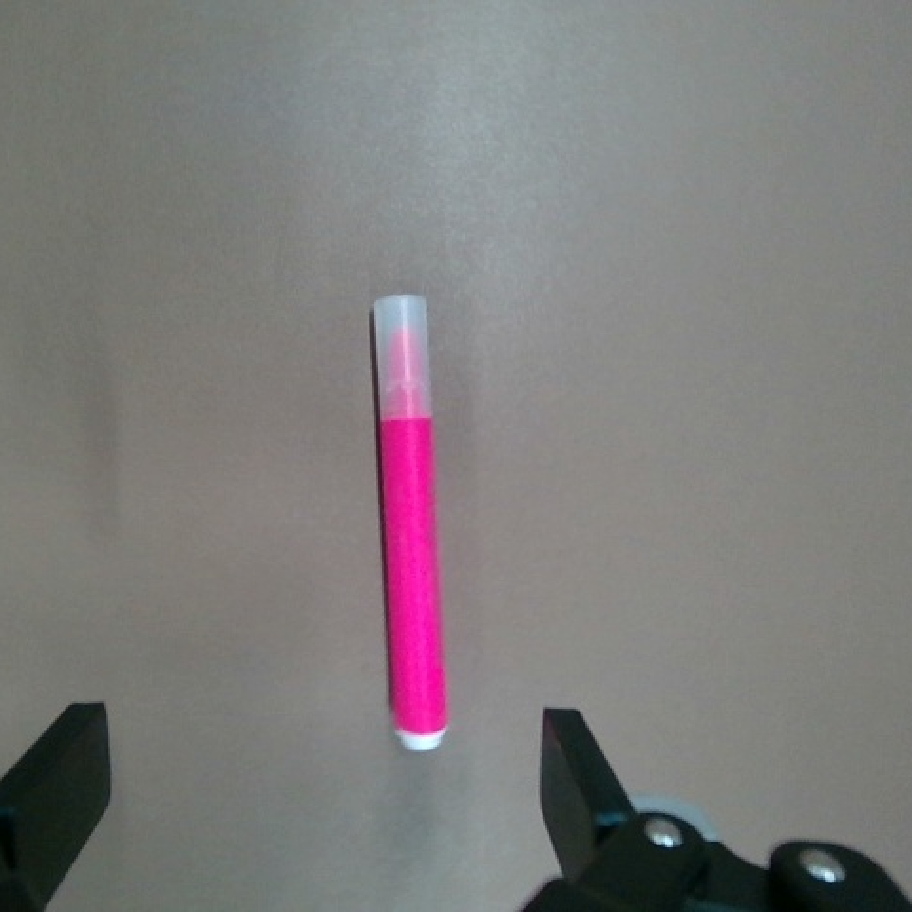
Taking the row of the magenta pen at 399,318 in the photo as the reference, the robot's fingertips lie below it.
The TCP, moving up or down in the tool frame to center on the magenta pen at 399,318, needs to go 9.4 cm up.
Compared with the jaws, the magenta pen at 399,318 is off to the right.
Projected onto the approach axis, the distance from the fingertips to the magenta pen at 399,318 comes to 6.1 cm.
